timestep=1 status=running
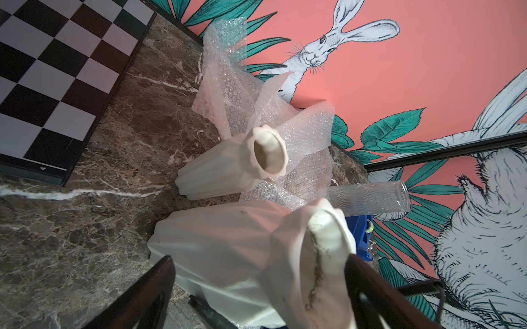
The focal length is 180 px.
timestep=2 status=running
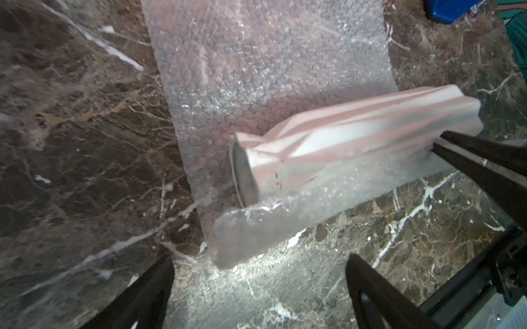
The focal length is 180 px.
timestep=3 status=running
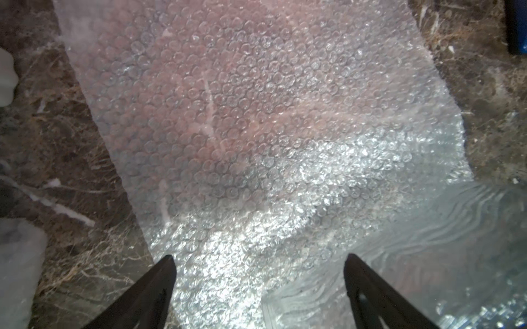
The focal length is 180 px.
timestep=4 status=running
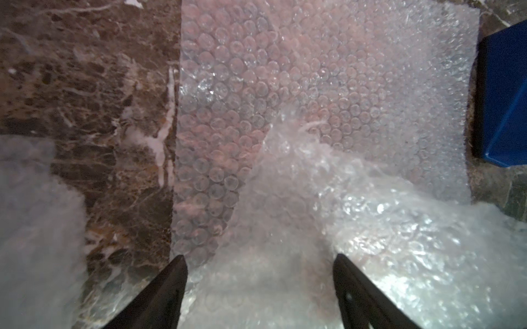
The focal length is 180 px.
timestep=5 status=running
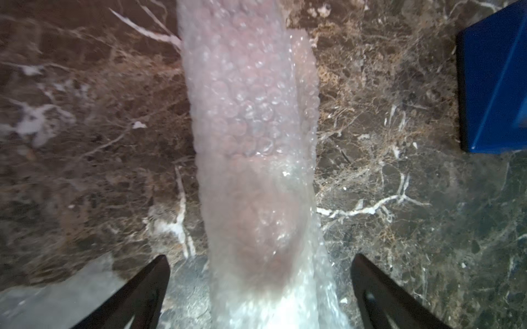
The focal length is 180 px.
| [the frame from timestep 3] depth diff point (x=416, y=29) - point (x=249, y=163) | 0.027 m. |
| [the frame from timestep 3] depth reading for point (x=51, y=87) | 0.142 m. |
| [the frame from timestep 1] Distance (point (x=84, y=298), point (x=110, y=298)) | 0.024 m. |
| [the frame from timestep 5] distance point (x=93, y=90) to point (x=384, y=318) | 0.214 m. |
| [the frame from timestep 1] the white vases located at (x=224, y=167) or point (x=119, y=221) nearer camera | The white vases located at (x=224, y=167). |
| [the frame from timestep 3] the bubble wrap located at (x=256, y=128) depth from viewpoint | 0.162 m. |
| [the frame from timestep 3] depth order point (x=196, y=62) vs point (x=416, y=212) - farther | Point (x=416, y=212). |
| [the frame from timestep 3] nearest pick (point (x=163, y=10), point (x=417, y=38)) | Point (x=163, y=10). |
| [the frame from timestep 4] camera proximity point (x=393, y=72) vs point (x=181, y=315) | Point (x=181, y=315). |
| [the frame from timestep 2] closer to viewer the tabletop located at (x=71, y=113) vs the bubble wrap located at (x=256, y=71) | The tabletop. |
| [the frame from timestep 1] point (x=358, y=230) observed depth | 0.551 m. |
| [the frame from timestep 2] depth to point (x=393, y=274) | 0.222 m. |
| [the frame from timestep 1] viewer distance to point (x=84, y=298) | 0.199 m. |
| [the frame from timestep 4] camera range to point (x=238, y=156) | 0.127 m. |
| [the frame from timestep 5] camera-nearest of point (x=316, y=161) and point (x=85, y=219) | Point (x=85, y=219). |
